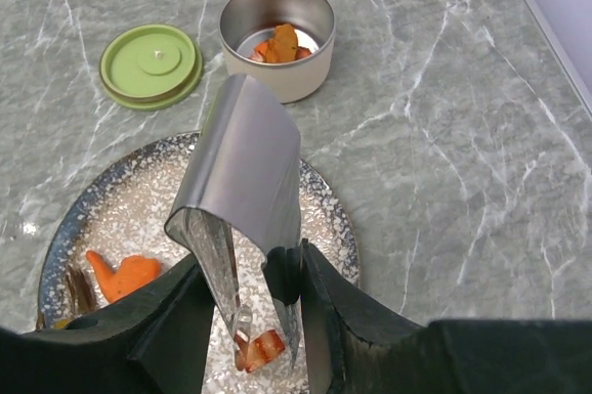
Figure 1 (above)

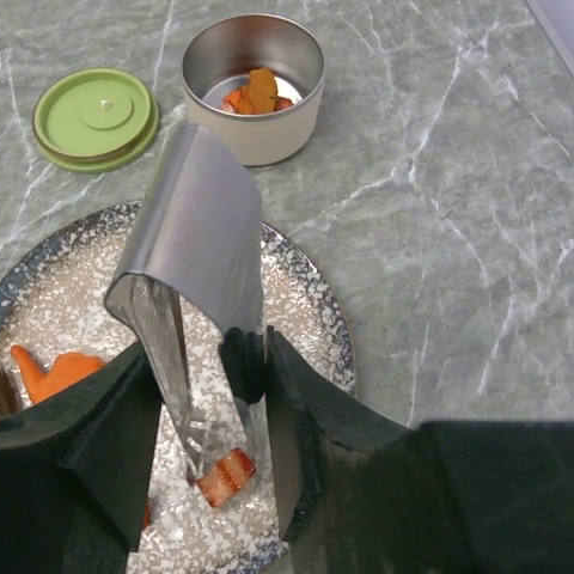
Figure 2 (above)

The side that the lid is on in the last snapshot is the left.
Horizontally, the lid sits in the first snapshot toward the left.
